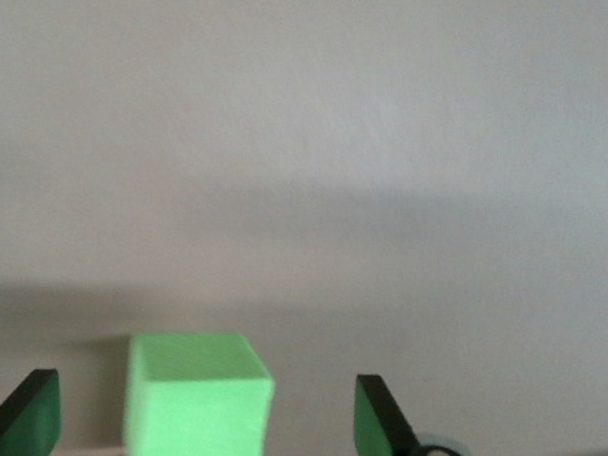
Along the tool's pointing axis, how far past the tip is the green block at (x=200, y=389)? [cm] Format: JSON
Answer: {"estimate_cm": 4.2}
